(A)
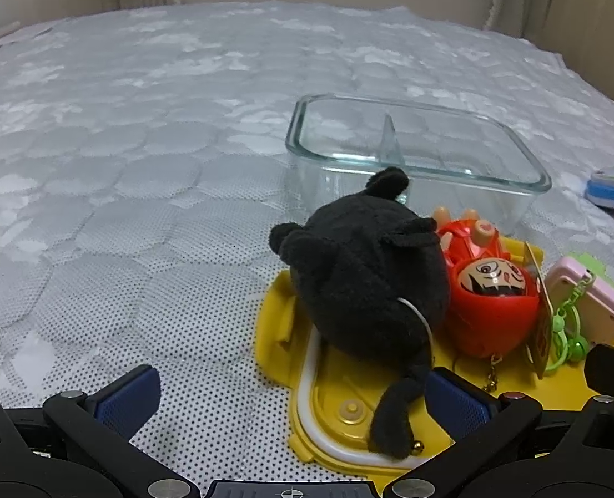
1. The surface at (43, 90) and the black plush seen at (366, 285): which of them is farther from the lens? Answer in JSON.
{"answer": "surface at (43, 90)"}
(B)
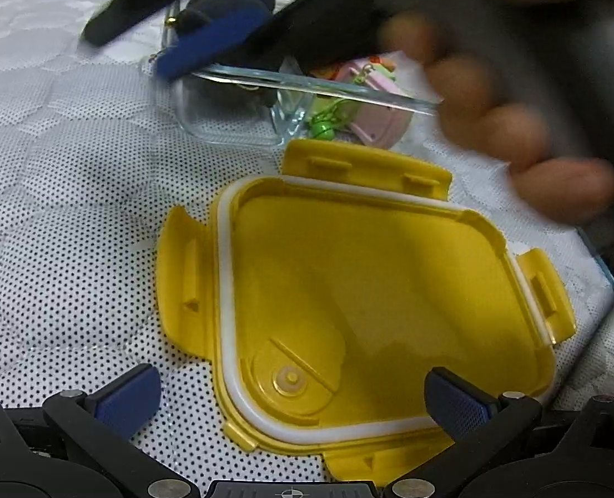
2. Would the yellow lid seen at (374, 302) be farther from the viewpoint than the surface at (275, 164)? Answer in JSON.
{"answer": false}
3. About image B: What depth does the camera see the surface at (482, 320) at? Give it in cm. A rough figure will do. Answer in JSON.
{"answer_cm": 21}
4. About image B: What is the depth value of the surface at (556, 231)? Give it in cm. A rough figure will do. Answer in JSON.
{"answer_cm": 31}
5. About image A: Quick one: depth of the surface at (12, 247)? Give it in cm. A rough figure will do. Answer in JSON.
{"answer_cm": 25}
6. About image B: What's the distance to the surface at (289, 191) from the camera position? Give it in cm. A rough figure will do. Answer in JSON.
{"answer_cm": 22}
